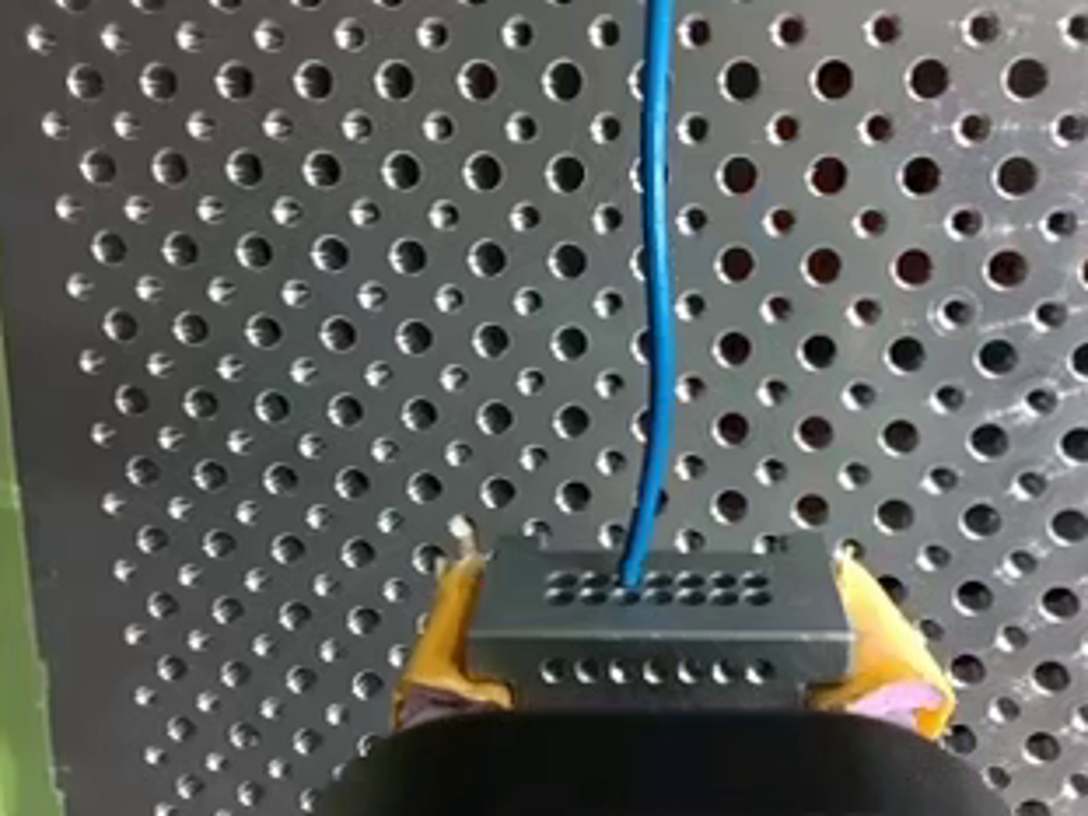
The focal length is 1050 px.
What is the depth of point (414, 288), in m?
0.26
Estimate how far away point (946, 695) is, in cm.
11.7
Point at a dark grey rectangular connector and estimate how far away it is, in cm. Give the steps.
Location: (729, 635)
Edges: (474, 621), (848, 621)
Apparent span = 848 − 474 = 374 px
Actual span ≈ 4.0 cm
Depth = focal length × actual span ÷ apparent span = 1050 × 4.0 ÷ 374 = 11.2 cm
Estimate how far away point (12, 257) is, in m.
0.28
